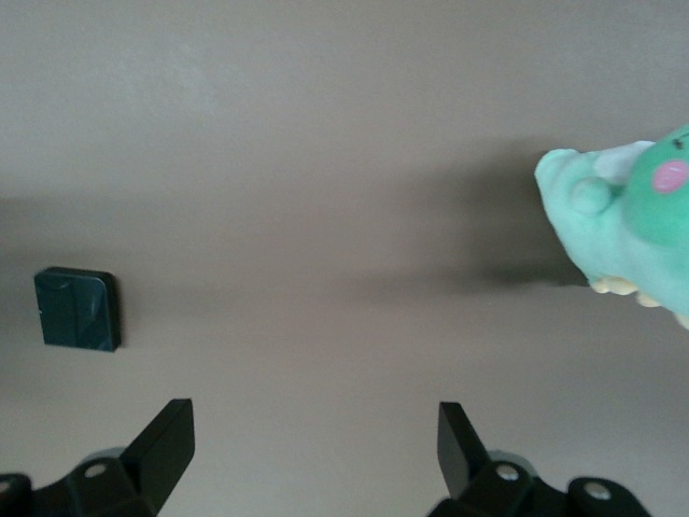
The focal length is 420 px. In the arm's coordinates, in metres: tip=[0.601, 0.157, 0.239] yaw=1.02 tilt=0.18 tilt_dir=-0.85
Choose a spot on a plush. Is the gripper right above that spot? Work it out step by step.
Plush: at (616, 204)
Where the gripper would land: (346, 249)
Gap right in the picture ≈ 0.176 m
Gap up in the picture ≈ 0.061 m
Picture right, in the arm's axes = (cos(yaw), sin(yaw)) = (cos(1.02), sin(1.02)) = (0.523, 0.852)
Picture up, in the arm's axes = (-sin(yaw), cos(yaw)) = (-0.852, 0.523)
Move = gap right × picture right + gap up × picture up = 0.176 × (0.523, 0.852) + 0.061 × (-0.852, 0.523) = (0.040, 0.182) m
Goal = tip + move = (0.601, 0.157) + (0.040, 0.182) = (0.641, 0.339) m
Distance to move = √(0.040² + 0.182²) = 0.186 m
Lined up (within 0.02 m)? 0.186 ≥ 0.02, so no
